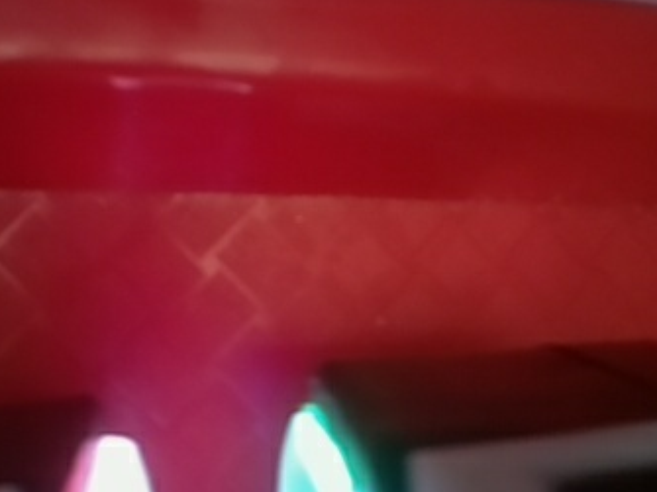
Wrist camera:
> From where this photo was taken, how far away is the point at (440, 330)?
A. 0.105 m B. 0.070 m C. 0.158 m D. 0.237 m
B
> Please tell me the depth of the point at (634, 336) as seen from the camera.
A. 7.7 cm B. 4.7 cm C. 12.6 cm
A
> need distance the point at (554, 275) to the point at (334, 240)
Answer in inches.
1.0 in
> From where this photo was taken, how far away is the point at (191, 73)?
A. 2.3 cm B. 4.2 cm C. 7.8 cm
B
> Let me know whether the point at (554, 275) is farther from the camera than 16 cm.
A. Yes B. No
B
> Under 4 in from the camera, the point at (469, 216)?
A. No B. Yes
B
